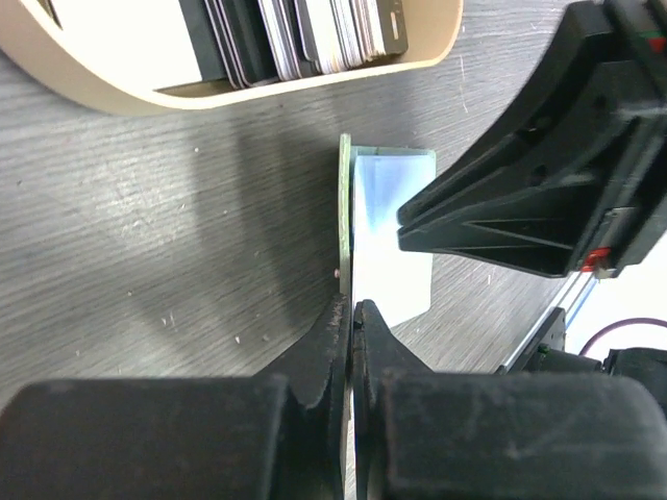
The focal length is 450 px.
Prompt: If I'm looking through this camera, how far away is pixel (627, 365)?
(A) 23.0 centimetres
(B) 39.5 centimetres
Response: B

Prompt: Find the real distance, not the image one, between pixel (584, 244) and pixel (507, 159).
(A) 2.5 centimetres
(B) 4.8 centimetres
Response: B

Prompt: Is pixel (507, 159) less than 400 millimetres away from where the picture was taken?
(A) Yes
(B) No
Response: A

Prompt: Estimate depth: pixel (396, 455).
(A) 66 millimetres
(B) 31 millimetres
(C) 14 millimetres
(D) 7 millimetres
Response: B

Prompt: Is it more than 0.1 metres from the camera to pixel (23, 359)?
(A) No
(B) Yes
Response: B

